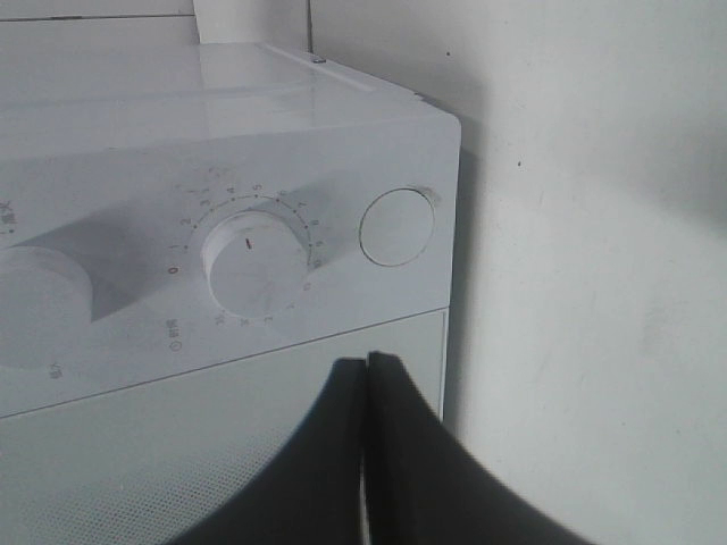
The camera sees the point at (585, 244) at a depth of 20.4 cm.
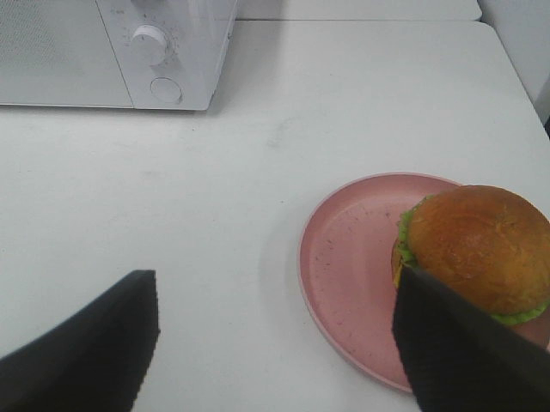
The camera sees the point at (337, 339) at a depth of 35.7 cm.
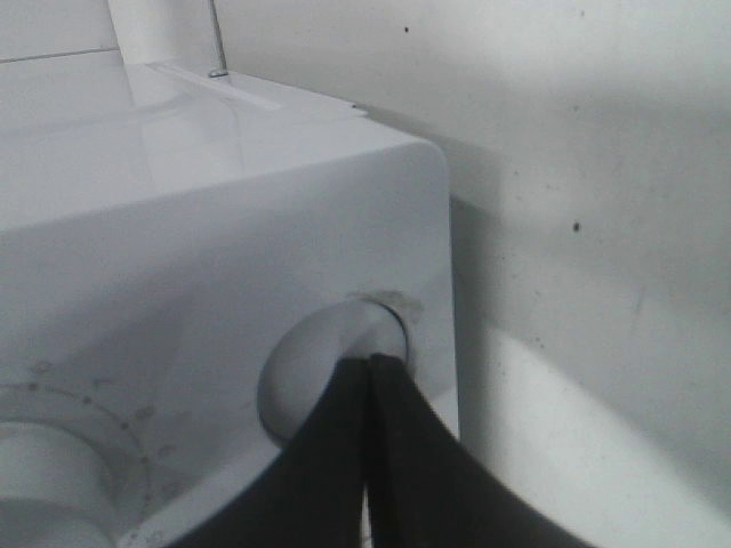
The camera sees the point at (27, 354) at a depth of 9.1 cm.
